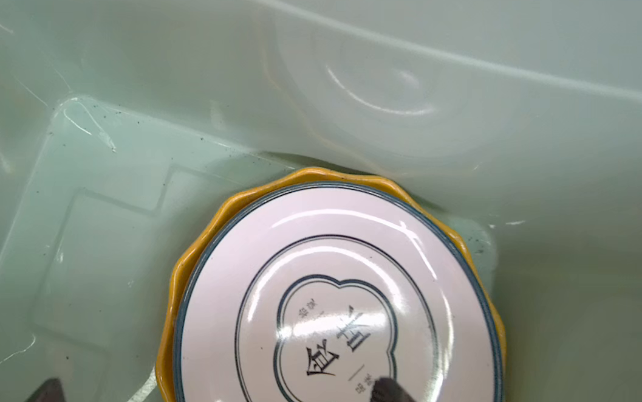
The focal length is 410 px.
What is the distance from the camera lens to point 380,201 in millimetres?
258

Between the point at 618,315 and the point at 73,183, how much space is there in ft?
0.964

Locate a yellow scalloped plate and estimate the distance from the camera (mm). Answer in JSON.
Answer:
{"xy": [173, 312], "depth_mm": 221}

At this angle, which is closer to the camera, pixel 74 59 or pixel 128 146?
pixel 74 59

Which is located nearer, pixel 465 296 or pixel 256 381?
pixel 256 381

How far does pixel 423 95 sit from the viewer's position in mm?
180

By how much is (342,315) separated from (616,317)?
122 mm

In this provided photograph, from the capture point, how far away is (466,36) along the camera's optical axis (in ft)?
0.474

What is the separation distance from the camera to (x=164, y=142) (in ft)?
0.843

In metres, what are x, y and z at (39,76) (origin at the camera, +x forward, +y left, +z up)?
(0.205, 0.165, 0.068)

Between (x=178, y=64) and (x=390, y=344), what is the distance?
0.619 ft

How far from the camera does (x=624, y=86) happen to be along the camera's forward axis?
0.508ft

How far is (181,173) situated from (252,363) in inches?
4.60

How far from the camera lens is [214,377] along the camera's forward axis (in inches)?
8.91

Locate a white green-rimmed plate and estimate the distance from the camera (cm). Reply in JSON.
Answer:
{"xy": [337, 343], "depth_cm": 25.1}

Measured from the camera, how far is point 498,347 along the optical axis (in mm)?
261

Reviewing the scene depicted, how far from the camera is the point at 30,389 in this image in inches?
8.54

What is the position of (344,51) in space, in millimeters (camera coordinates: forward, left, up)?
(161, -8, 54)

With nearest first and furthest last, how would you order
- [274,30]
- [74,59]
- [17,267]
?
[274,30]
[74,59]
[17,267]
